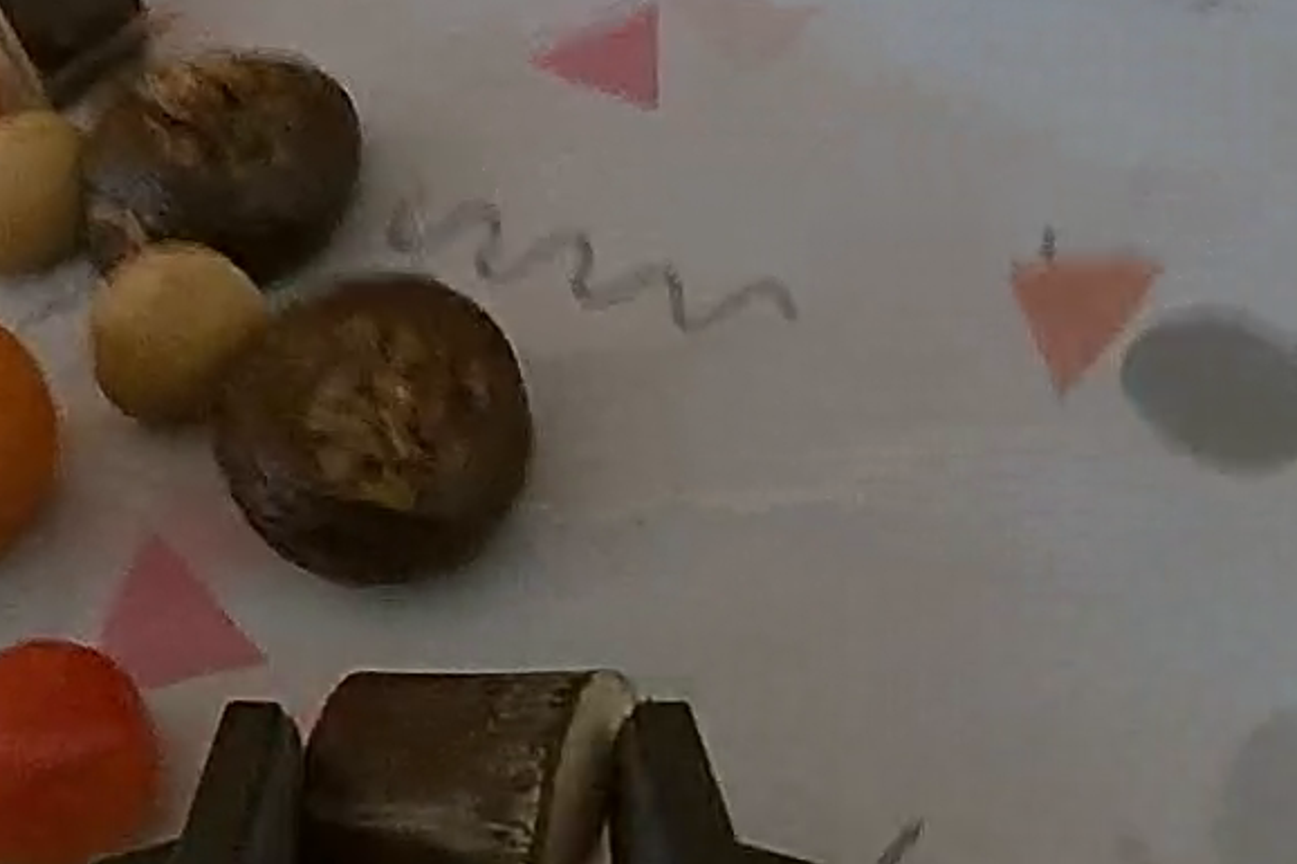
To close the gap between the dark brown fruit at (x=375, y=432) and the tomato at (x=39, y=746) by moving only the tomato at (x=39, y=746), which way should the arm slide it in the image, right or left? right
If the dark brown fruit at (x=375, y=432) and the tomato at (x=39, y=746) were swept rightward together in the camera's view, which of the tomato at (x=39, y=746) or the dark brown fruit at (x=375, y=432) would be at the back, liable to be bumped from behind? the tomato
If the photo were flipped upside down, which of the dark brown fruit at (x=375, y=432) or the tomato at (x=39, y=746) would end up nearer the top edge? the tomato
